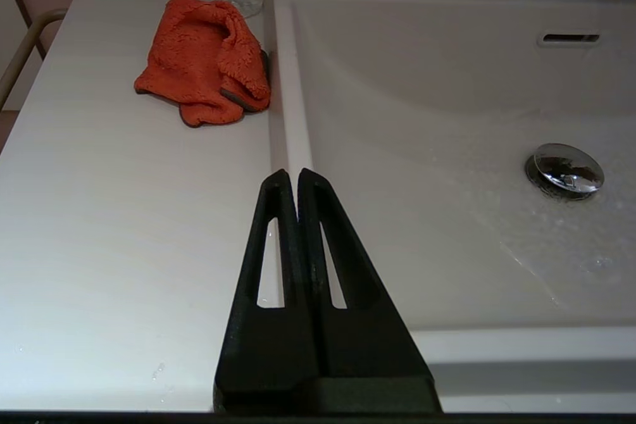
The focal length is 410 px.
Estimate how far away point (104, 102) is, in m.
0.374
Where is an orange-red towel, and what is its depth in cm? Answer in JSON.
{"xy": [204, 71], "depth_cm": 35.5}
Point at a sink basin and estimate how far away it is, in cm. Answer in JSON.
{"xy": [443, 87], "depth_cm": 45.1}
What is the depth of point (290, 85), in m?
0.316
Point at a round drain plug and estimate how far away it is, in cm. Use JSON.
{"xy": [564, 171], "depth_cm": 41.4}
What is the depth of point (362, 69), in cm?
44.3
